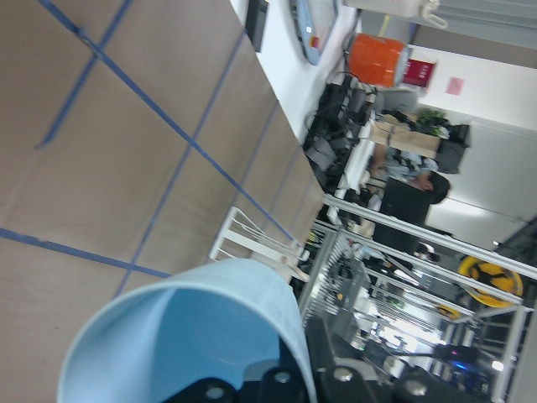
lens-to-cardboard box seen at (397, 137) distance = 2.42 m
